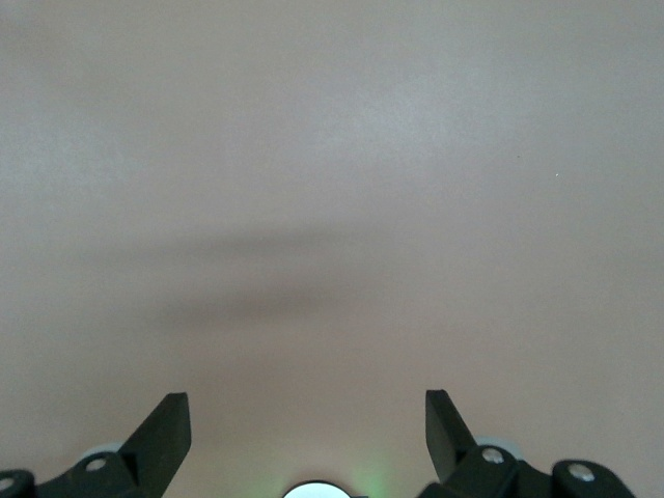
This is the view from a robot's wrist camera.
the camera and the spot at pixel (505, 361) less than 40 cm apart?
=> no
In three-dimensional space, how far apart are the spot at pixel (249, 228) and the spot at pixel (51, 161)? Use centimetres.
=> 32.6
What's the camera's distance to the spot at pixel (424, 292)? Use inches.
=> 25.5
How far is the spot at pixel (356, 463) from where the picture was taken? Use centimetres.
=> 72.2
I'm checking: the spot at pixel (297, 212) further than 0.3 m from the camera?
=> yes
